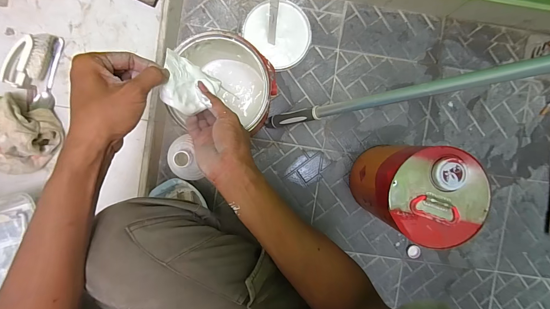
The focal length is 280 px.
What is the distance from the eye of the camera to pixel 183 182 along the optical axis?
64.5cm

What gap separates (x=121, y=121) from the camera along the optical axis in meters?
0.283

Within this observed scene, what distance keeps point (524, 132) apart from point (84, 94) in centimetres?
92.3

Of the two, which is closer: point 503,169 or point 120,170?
point 120,170

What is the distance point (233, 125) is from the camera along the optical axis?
0.354 metres

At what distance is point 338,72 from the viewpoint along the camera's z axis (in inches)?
27.03

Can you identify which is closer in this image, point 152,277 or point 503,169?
point 152,277

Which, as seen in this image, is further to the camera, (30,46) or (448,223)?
(30,46)

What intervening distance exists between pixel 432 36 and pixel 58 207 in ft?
2.644

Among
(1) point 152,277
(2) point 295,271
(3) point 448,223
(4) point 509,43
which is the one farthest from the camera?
(4) point 509,43

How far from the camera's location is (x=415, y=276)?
715mm

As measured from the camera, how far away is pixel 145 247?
300mm

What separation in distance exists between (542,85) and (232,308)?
35.10 inches

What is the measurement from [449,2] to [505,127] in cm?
34.0

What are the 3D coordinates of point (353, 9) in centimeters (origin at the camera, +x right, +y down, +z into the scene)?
(19.2, -35.5, 67.9)

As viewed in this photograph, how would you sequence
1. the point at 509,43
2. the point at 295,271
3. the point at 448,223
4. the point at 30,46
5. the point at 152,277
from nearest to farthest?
1. the point at 152,277
2. the point at 295,271
3. the point at 448,223
4. the point at 30,46
5. the point at 509,43

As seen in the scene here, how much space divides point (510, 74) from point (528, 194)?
54.5 centimetres

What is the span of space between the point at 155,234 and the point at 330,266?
0.220 metres

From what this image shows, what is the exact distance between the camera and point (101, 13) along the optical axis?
1.922 feet

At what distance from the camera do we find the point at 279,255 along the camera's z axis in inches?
14.38

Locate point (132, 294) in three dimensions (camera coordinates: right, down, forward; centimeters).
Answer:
(-15.4, 15.1, 30.1)

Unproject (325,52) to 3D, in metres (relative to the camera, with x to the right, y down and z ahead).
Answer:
(0.124, -0.249, 0.682)

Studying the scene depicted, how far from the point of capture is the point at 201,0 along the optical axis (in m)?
0.665
